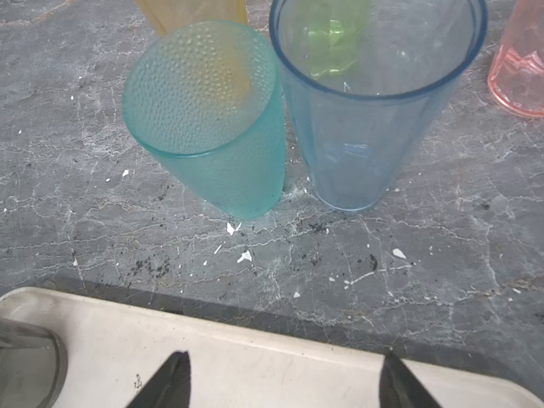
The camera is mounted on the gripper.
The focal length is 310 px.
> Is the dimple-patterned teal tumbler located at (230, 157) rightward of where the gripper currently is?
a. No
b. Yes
a
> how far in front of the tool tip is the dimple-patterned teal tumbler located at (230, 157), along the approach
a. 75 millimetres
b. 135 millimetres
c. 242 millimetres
a
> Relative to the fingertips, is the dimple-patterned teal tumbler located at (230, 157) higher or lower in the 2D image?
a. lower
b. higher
b
